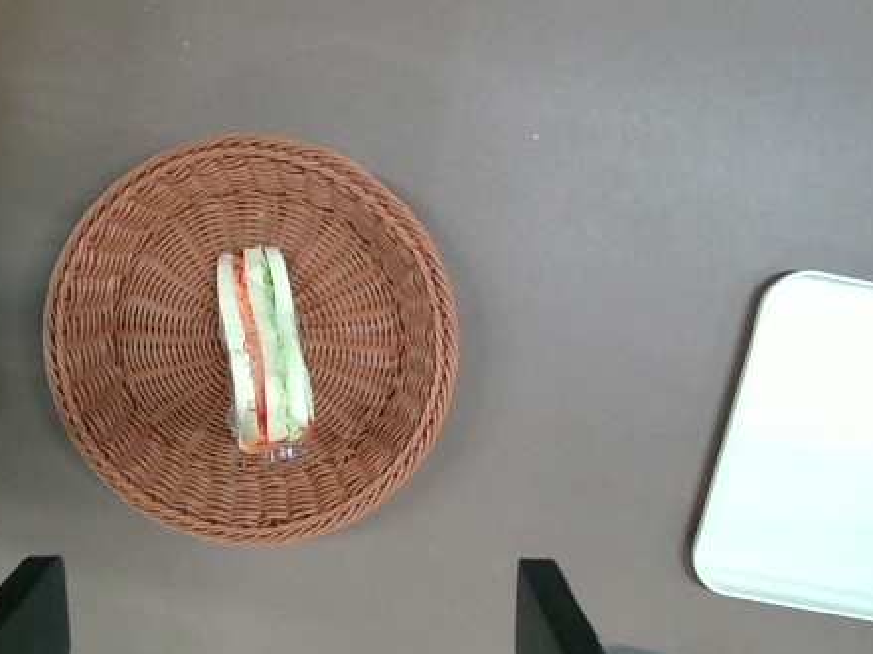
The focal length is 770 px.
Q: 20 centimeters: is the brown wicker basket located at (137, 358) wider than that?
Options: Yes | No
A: Yes
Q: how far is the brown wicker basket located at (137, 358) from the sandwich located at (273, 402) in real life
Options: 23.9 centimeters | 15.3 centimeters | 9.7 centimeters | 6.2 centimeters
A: 15.3 centimeters
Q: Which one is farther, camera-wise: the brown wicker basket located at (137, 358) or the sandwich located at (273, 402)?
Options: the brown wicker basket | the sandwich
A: the brown wicker basket
